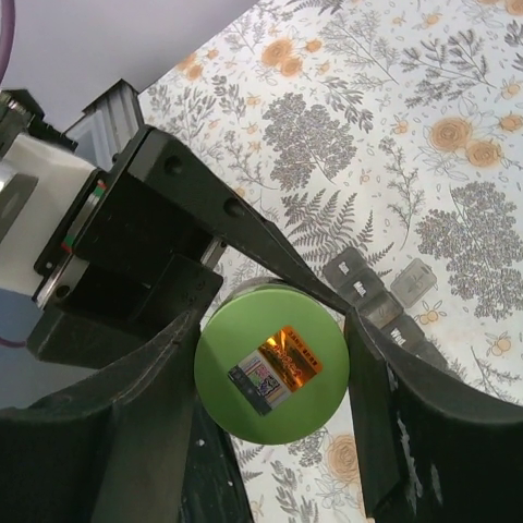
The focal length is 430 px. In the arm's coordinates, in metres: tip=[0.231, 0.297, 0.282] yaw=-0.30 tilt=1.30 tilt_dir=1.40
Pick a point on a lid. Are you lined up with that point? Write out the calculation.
Lid: at (272, 354)
Where the gripper would land if it went straight down: (275, 321)
Gap right in the image ≈ 0.004 m
Gap up in the image ≈ -0.014 m
Image right, in the arm's axes = (cos(yaw), sin(yaw)) = (cos(-0.30), sin(-0.30)) = (0.955, -0.296)
Image up, in the arm's axes = (-sin(yaw), cos(yaw)) = (0.296, 0.955)
Move = gap right × image right + gap up × image up = 0.004 × (0.955, -0.296) + (-0.014) × (0.296, 0.955) = (0.000, -0.015) m
Target = tip + move = (0.231, 0.297) + (0.000, -0.015) = (0.231, 0.282) m
Length of the move = √(0.000² + (-0.015)²) = 0.015 m
Lined up (within 0.02 m)? 0.015 < 0.02, so yes
